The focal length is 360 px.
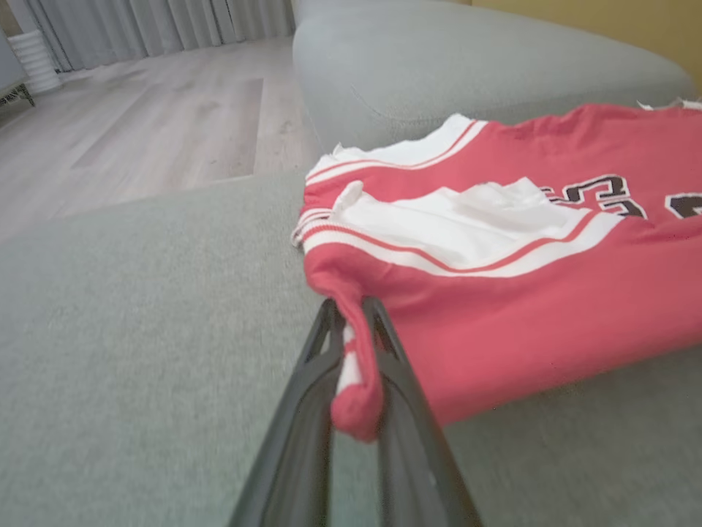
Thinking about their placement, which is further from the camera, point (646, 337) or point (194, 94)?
point (194, 94)

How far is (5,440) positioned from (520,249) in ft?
0.789

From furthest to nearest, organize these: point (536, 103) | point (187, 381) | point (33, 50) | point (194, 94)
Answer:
point (33, 50) > point (194, 94) > point (536, 103) > point (187, 381)

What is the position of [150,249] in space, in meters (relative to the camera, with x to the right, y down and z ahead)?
(-0.137, -0.010, 0.242)

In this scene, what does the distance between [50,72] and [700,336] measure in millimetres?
3403

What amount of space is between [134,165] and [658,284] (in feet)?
4.946

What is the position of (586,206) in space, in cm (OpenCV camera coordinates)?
(13.7, -3.3, 20.7)

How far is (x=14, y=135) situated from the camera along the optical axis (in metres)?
1.740

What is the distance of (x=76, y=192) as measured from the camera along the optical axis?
1174 mm

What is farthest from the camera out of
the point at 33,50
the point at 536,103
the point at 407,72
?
the point at 33,50

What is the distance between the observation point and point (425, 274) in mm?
127

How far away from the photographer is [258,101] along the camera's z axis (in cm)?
171.8

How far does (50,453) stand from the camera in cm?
13.6

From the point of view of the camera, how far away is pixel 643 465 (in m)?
0.110

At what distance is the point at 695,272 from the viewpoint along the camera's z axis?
13.6 centimetres

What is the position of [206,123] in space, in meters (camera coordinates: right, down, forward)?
(-0.626, -0.607, 1.559)

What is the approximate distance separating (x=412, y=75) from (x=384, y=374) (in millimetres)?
582

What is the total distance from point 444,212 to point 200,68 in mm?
2766

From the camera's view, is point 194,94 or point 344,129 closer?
point 344,129

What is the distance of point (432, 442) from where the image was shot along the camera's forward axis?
60 mm

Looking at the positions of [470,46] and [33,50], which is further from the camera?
[33,50]

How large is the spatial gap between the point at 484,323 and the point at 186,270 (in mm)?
172

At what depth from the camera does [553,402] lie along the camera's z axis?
128 mm
